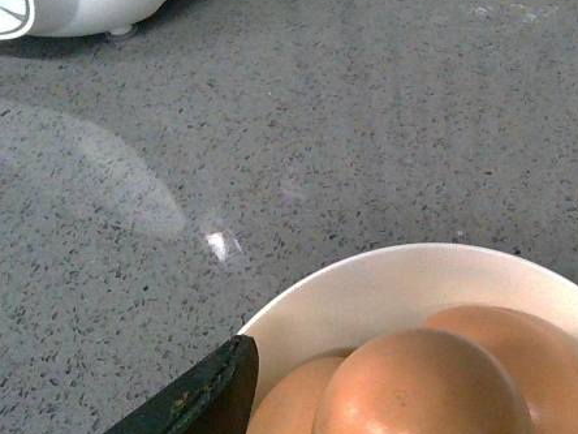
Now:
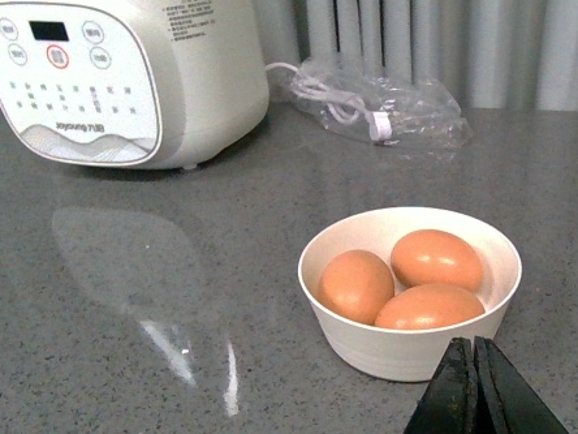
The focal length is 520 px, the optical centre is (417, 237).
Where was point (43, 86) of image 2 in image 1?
out of view
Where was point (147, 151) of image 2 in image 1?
[20, 19]
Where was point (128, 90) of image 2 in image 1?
out of view
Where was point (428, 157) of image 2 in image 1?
[513, 16]
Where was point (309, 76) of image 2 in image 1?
out of view
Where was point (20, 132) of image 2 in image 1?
out of view
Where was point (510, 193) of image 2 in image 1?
out of view
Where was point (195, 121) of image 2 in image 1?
out of view
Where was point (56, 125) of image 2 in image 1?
out of view
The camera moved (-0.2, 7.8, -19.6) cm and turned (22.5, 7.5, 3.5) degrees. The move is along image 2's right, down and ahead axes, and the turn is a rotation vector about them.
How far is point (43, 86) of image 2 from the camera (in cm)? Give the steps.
In image 1: out of view, so can't triangulate
Estimated depth ≈ 42.2 cm
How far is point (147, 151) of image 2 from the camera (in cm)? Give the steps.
In image 1: (20, 19)
Lens distortion: small
Corrected for the turn = (20, 19) rotated by (-22.5, -7.5, -3.5) degrees = (-70, 250)
Shift in x = -70 - 147 = -217 px
Pixels from centre = -70 - 417 = -487 px
Depth = (focal length · move right - pixels from centre · move ahead) / shift = (520 · (-0.2) - (-487) · (-19.6)) / (-217) = (-104 - 9545.2) / (-217) = -9649.2 / (-217) = 44.5 cm
